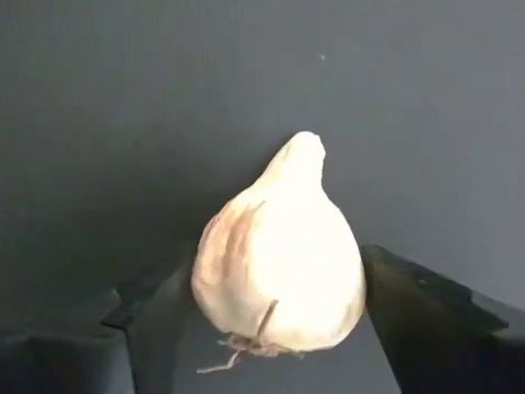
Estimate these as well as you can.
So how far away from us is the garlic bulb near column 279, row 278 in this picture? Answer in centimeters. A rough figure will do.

9 cm

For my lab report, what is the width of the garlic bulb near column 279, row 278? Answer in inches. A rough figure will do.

2 in

